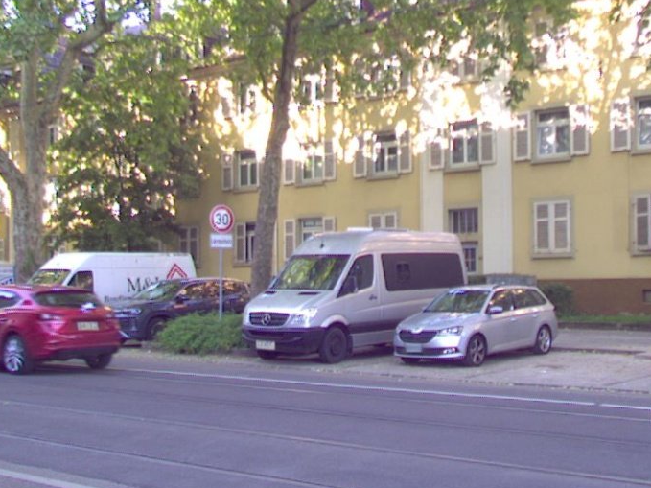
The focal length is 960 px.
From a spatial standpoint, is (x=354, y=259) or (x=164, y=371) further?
(x=354, y=259)

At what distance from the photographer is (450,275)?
842 inches

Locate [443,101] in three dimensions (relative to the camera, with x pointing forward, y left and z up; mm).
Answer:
(32684, -4050, 4744)

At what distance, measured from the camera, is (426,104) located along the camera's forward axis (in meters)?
33.1

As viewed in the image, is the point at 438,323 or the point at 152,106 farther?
the point at 152,106

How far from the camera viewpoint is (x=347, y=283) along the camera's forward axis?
61.0 ft

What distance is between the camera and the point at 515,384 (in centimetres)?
1502

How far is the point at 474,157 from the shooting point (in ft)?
106

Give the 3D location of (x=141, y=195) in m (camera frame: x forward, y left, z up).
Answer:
(38.69, 7.33, 1.90)

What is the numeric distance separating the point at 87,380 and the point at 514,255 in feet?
61.5

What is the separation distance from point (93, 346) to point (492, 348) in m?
7.37

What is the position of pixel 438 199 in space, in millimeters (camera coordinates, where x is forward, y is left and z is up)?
(32663, -3883, 1467)

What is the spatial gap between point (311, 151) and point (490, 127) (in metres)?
8.34

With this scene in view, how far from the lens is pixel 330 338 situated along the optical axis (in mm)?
18241

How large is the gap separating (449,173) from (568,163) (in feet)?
14.2

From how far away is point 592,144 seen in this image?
29168 mm

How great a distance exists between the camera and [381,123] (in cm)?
3455

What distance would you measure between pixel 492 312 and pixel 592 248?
1234 centimetres

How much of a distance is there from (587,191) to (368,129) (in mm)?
8960

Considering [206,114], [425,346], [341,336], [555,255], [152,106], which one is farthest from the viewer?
[206,114]

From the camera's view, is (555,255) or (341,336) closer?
(341,336)

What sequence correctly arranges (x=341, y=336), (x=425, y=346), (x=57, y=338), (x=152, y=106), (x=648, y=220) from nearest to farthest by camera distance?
(x=57, y=338), (x=425, y=346), (x=341, y=336), (x=648, y=220), (x=152, y=106)

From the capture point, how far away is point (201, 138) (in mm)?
40684
